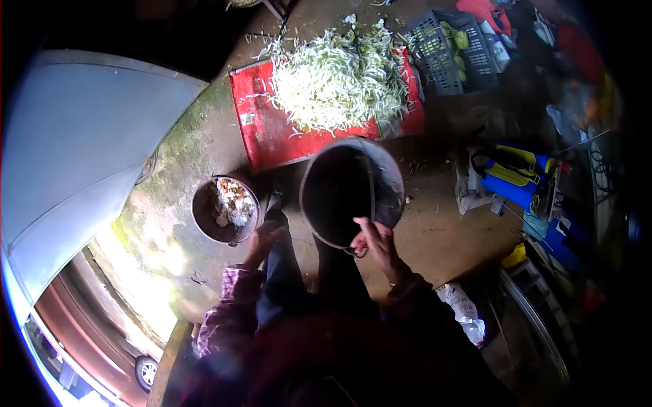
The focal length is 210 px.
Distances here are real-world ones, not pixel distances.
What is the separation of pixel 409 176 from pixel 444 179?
0.25m

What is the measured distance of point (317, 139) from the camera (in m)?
0.95

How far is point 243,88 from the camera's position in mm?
808

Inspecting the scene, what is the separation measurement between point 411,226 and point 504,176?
2.183 ft

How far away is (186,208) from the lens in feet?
3.36

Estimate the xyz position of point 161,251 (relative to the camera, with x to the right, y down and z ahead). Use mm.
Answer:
(-1038, 282, 1091)

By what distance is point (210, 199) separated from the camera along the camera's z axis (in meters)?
0.91

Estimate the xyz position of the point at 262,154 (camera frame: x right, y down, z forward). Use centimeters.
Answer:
(-25.7, -25.6, 93.5)

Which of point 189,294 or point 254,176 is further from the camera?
point 189,294

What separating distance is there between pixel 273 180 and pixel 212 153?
352 mm

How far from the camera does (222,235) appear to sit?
976 mm

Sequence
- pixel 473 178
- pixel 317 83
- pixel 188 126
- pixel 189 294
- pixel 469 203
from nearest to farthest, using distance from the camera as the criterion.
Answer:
pixel 317 83 → pixel 188 126 → pixel 473 178 → pixel 469 203 → pixel 189 294

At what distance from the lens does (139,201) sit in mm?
927

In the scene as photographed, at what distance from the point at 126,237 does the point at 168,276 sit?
430mm

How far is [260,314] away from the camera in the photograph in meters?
0.50

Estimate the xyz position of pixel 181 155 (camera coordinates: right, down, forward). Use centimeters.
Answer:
(-71.3, -27.9, 90.3)

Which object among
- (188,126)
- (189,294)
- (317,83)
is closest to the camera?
(317,83)

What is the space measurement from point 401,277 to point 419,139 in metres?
0.90

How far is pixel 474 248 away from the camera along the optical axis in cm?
127.2

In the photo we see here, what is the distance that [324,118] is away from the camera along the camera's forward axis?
0.89m

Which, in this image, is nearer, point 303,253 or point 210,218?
point 210,218

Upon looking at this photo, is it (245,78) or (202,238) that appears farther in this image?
(202,238)

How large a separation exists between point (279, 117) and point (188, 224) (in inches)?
31.33
